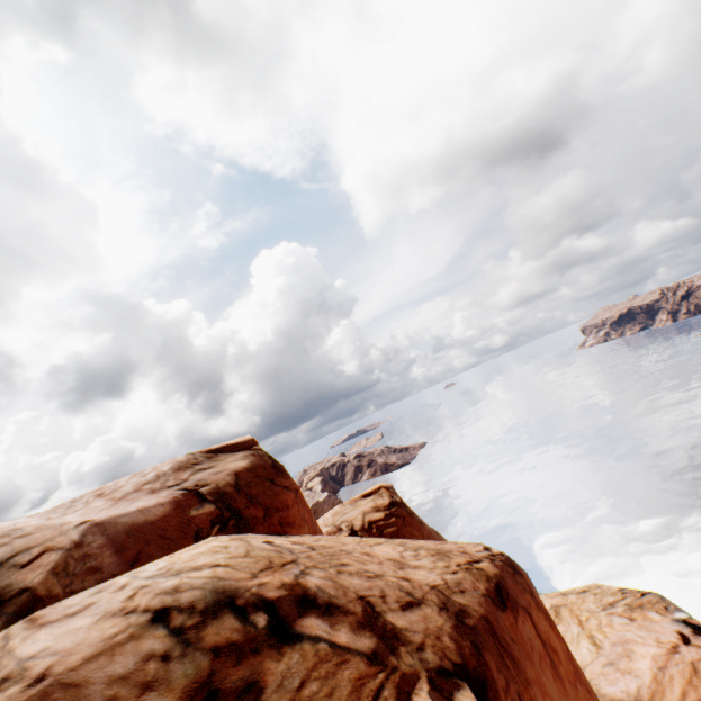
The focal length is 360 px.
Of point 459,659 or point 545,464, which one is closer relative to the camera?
point 459,659

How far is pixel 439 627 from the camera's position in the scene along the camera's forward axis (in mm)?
6087

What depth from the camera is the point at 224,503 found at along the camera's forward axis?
11798 mm

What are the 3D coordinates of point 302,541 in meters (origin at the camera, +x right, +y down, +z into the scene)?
(-1.35, 5.35, 10.00)

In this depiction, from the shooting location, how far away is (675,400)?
74.5 m

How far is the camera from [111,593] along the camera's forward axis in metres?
5.31

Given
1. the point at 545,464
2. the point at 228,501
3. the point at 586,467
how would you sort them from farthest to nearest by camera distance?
the point at 545,464 → the point at 586,467 → the point at 228,501

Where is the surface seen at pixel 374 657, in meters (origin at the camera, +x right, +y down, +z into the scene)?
(0.33, 4.30, 5.01)

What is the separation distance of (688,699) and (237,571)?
1436 centimetres

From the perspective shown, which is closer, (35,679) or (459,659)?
(35,679)

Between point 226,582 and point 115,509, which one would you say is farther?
point 115,509

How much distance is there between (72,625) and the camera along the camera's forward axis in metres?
4.59

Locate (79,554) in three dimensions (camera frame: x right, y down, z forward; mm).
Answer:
(-6024, 4554, 7981)

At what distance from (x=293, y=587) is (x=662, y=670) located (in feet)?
45.2

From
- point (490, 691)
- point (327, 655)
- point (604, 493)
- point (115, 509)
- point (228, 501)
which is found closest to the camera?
point (327, 655)

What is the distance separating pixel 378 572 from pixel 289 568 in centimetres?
201

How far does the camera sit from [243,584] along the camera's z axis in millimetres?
5647

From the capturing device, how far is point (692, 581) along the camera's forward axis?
32.9 metres

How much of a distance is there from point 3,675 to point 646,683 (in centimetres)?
1677

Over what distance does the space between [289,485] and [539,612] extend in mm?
9095

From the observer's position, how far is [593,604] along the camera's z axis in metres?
15.0

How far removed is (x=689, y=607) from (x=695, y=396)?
58313mm

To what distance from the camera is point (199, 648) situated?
4.44 m
